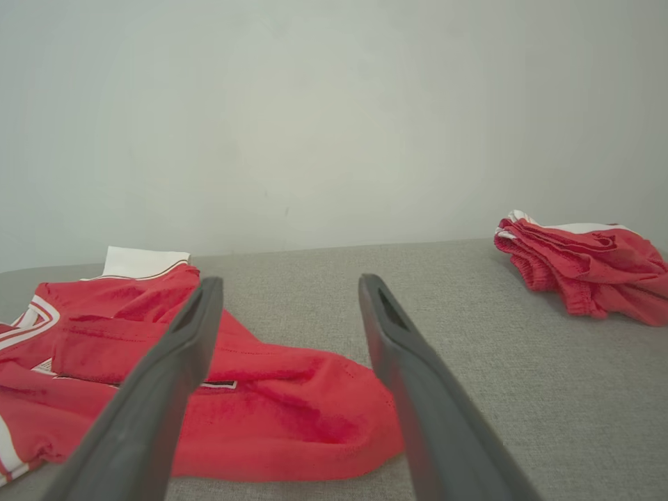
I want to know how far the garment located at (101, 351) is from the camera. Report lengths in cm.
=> Roughly 26.2cm
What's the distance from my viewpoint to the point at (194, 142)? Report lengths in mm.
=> Roughly 573mm
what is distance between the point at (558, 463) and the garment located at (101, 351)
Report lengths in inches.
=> Roughly 13.3in
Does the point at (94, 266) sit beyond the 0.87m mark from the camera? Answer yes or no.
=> No
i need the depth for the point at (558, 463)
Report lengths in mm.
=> Roughly 195mm
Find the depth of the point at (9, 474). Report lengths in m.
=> Roughly 0.189m
